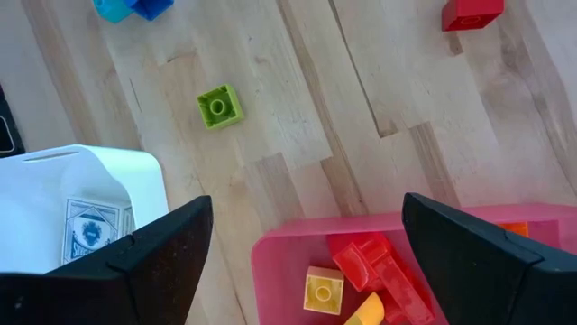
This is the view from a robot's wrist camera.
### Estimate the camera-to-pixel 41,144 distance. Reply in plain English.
Pixel 41,144 sits about 32.0 cm away.

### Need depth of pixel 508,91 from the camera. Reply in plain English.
I'd estimate 23.8 cm.

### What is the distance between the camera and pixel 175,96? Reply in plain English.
I'd say 29.0 cm.

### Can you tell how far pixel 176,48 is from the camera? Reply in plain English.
Its depth is about 28.6 cm.

